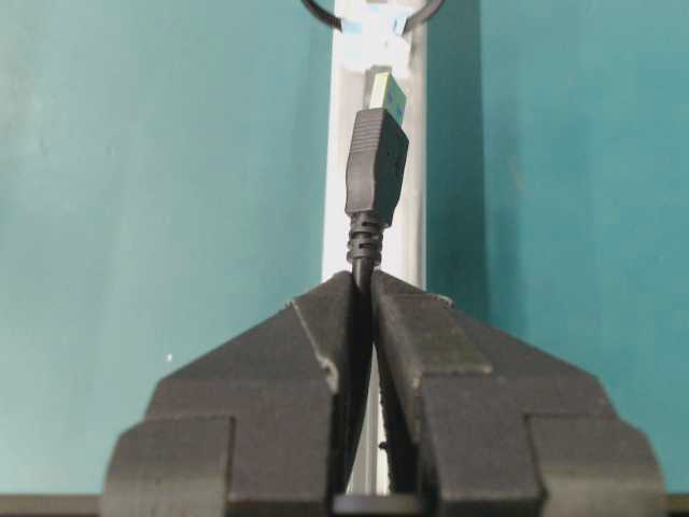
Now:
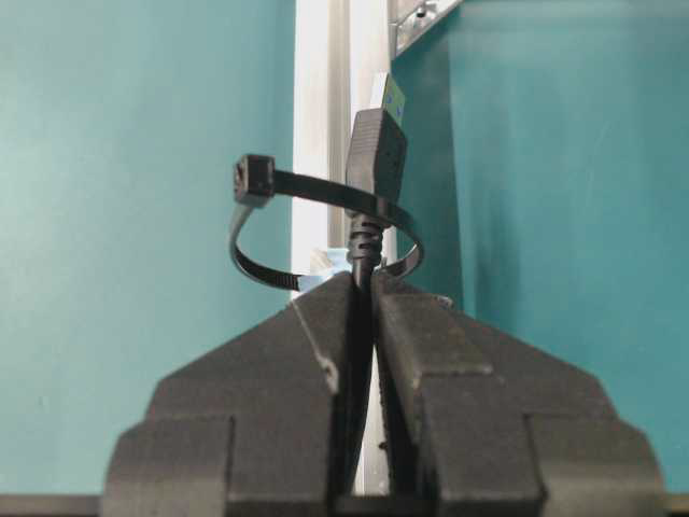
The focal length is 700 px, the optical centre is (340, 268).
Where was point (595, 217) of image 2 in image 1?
[599, 16]
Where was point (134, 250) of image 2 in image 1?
[191, 35]
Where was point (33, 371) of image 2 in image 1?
[103, 128]
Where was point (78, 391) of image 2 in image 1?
[142, 145]
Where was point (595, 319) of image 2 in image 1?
[594, 98]
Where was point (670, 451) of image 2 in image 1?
[652, 201]
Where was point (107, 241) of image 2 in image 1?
[168, 28]
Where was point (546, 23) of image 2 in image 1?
out of view
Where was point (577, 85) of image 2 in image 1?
out of view
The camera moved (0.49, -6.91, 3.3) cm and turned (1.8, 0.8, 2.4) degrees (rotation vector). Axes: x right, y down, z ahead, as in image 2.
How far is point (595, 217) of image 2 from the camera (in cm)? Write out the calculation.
Same point in image 1: (599, 16)
Lens distortion: small
Corrected for the turn = (599, 16) rotated by (-1.8, -0.8, -2.4) degrees = (575, 32)
Disparity in y = 32 - 217 = -185 px
Pixels from centre = 32 - 268 = -236 px
Depth = (focal length · move down - pixels from centre · move ahead) / disparity = (700 · (-6.91) - (-236) · 3.3) / (-185) = (-4837 - (-778.8)) / (-185) = -4058.2 / (-185) = 21.9 cm
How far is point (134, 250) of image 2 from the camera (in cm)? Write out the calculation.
Same point in image 1: (191, 35)
Lens distortion: small
Corrected for the turn = (191, 35) rotated by (-1.8, -0.8, -2.4) degrees = (173, 65)
Disparity in y = 65 - 250 = -185 px
Pixels from centre = 65 - 268 = -203 px
Depth = (focal length · move down - pixels from centre · move ahead) / disparity = (700 · (-6.91) - (-203) · 3.3) / (-185) = (-4837 - (-669.9)) / (-185) = -4167.1 / (-185) = 22.5 cm
